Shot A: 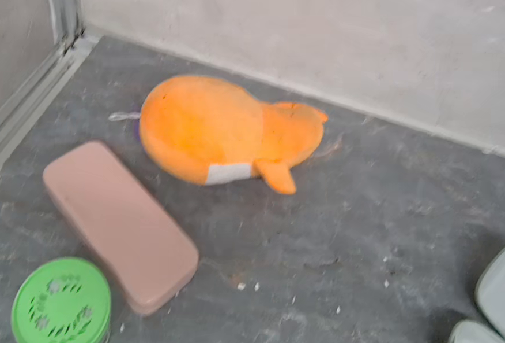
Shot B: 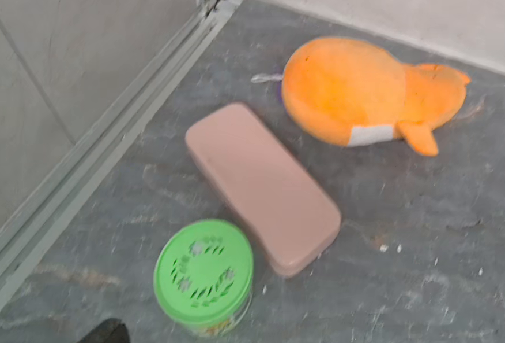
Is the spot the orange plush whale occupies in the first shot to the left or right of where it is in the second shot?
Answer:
Left.
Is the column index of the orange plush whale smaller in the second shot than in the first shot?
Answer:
No.
